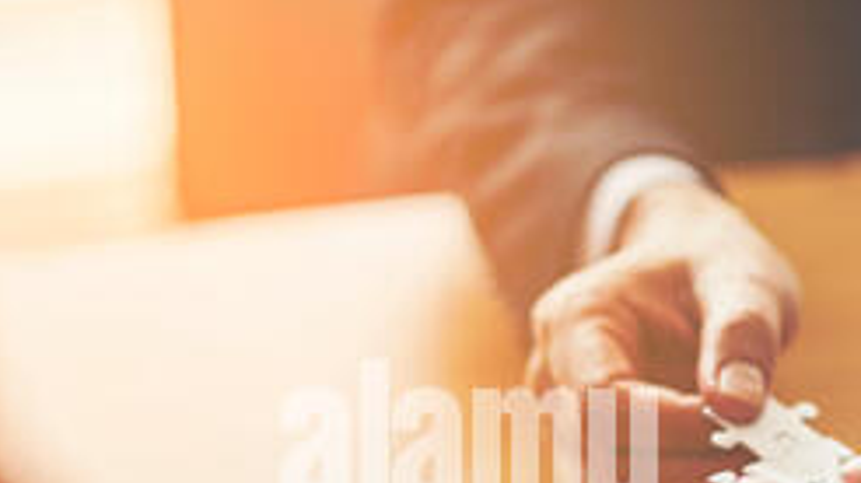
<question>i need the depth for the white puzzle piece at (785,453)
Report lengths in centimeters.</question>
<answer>Roughly 78 cm from the viewpoint.</answer>
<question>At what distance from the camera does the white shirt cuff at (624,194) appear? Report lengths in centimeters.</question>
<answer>91 cm, roughly.</answer>
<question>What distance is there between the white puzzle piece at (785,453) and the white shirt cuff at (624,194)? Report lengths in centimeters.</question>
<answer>I get 17 cm.</answer>
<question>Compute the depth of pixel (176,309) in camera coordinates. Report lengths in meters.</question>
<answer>Somewhere near 1.03 m.</answer>
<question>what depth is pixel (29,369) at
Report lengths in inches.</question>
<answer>Pixel (29,369) sits about 39 in away.</answer>
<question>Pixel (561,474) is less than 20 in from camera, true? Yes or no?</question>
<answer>no</answer>
